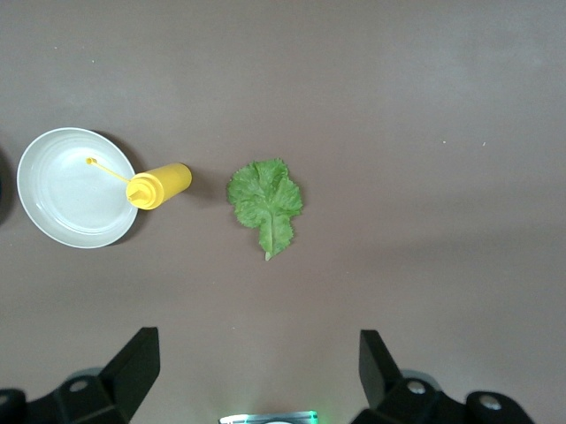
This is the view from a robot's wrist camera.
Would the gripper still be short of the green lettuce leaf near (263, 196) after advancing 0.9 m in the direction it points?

no

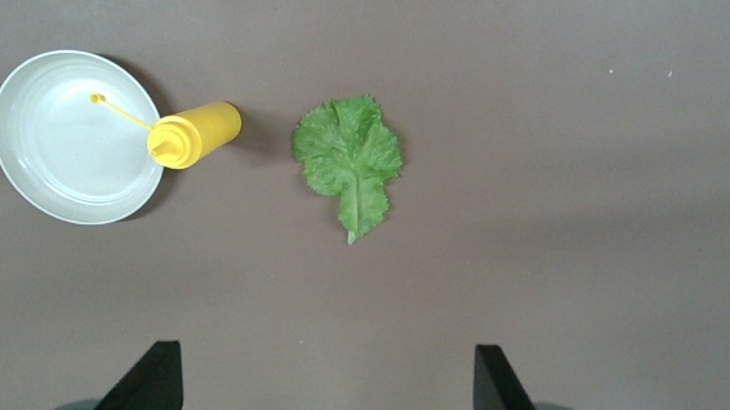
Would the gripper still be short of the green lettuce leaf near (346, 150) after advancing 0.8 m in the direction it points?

no

